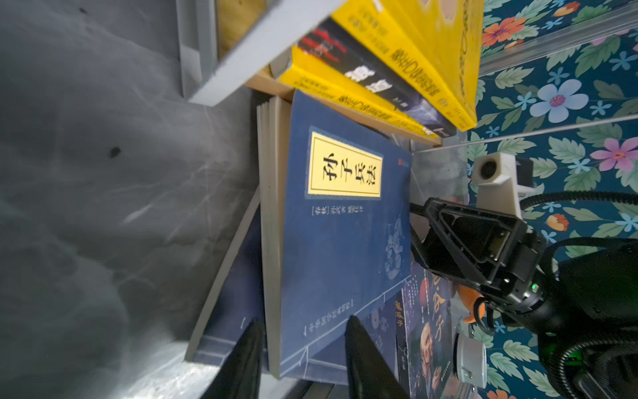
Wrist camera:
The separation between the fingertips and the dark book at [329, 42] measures 10.7 cm.
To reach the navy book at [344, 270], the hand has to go right.
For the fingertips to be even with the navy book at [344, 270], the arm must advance 4.9 cm.
